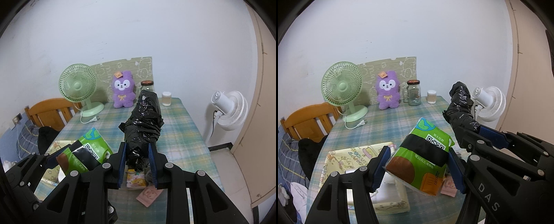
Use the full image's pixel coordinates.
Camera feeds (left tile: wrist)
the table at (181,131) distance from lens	16.1 inches.
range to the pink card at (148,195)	8.4 inches.
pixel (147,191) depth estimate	8.8 inches.
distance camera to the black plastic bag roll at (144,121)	5.1 inches.
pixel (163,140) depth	15.0 inches.
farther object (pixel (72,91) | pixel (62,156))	Pixel (72,91).
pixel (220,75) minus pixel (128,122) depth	16.7 inches.
